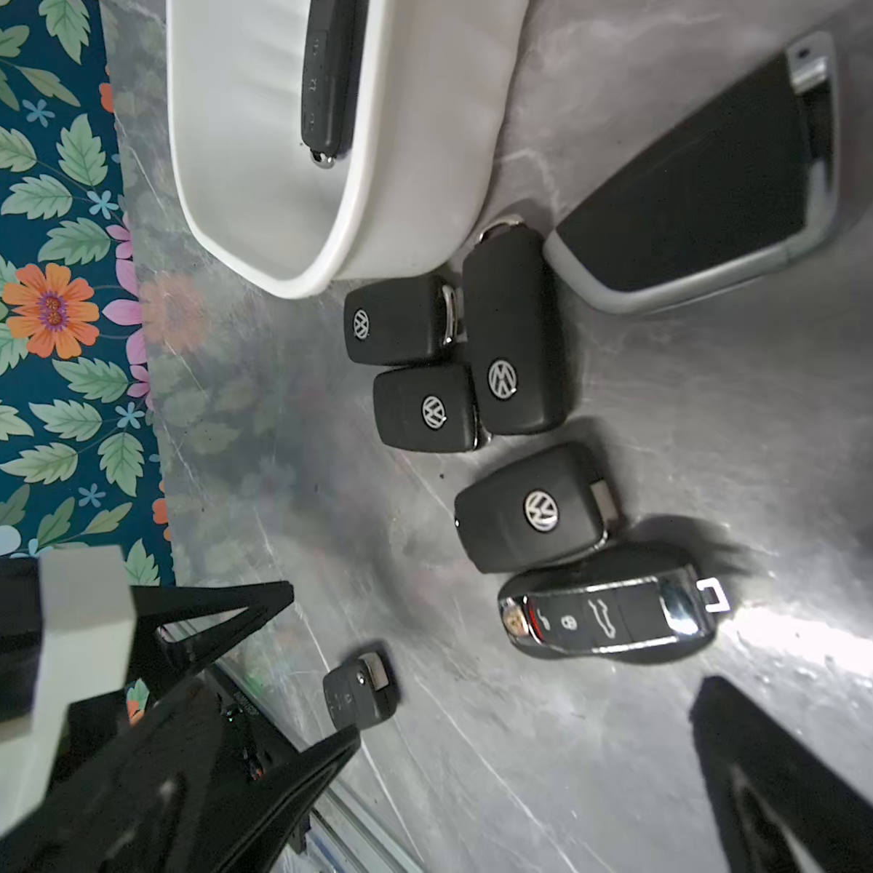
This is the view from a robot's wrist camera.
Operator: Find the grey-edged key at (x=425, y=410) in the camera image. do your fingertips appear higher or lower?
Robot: Lower.
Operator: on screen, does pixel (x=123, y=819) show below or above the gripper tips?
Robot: Below.
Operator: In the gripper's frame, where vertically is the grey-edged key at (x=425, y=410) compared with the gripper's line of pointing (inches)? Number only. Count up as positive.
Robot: +0.3
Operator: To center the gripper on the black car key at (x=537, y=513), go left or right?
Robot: right
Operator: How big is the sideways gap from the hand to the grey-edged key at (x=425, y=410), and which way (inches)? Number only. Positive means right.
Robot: -0.2
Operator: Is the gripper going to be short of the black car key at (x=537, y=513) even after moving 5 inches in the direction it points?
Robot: No.
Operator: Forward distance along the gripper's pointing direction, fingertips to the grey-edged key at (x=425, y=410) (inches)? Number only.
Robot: 4.4
